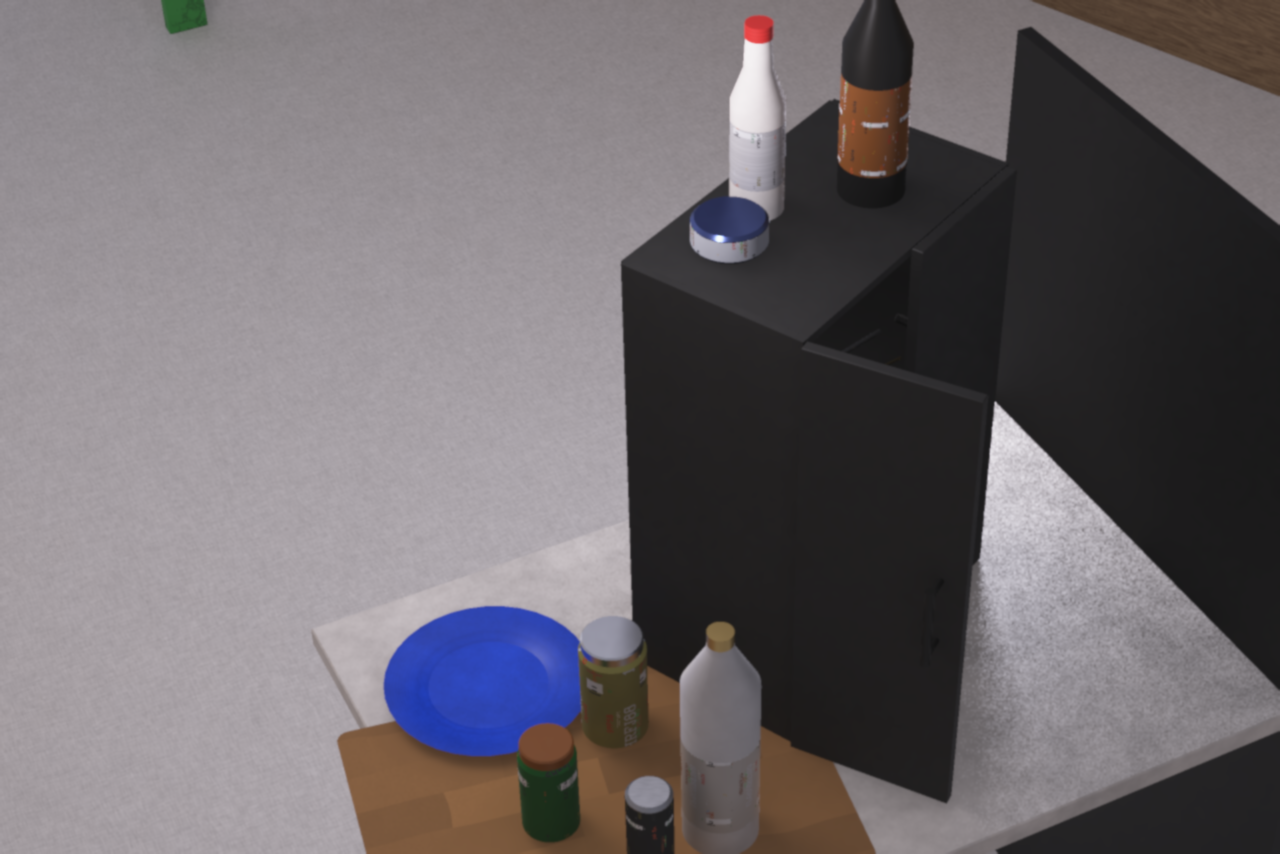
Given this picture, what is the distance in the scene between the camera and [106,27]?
5.79 meters

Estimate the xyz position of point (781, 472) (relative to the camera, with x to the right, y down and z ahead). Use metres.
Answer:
(0.152, 0.049, 2.552)

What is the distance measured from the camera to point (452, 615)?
2.96m

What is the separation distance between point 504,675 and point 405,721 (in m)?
0.14

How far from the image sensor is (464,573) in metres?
4.25

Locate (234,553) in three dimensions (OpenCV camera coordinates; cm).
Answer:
(-73.6, 23.0, 430.6)

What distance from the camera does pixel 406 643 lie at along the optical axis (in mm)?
2923

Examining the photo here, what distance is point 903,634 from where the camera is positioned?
2.59m

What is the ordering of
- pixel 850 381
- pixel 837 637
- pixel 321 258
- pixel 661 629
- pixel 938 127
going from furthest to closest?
pixel 938 127, pixel 321 258, pixel 661 629, pixel 837 637, pixel 850 381

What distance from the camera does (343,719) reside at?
13.062 feet

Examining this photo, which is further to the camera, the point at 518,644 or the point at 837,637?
the point at 518,644

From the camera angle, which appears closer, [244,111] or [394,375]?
[394,375]

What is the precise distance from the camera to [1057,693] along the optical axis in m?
2.85

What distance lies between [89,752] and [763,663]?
160.8cm

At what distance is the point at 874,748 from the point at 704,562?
0.29 metres

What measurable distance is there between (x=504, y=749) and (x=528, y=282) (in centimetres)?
225.5

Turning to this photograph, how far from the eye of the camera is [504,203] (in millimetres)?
5160
